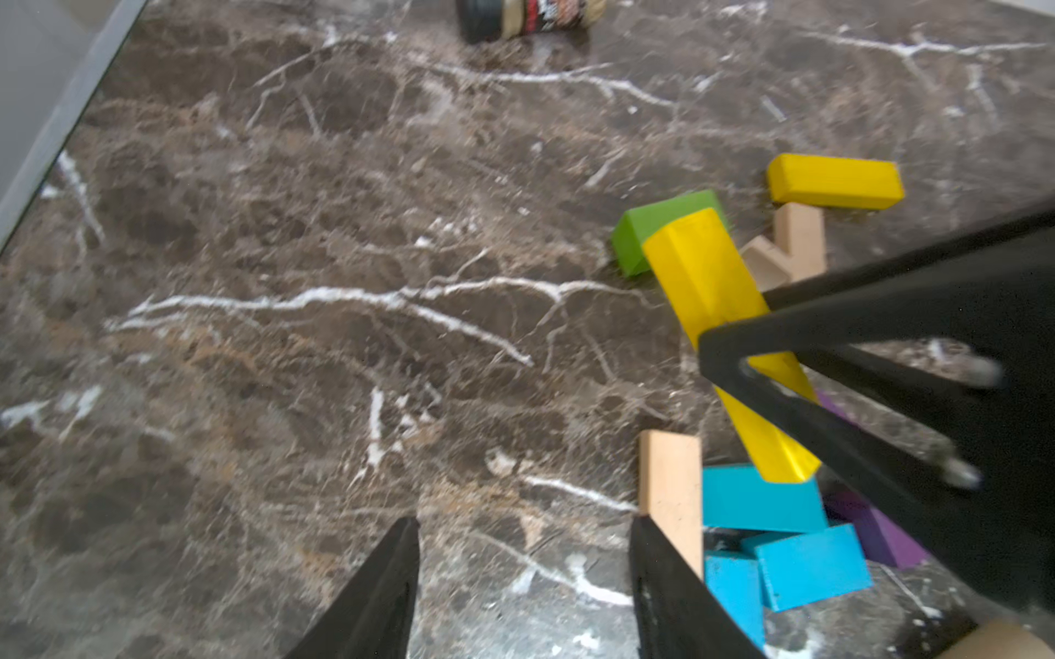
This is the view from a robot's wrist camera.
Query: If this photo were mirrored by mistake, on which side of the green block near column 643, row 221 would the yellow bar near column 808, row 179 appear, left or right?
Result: left
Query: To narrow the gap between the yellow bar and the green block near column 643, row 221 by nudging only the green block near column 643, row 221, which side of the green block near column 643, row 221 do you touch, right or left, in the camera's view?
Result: left
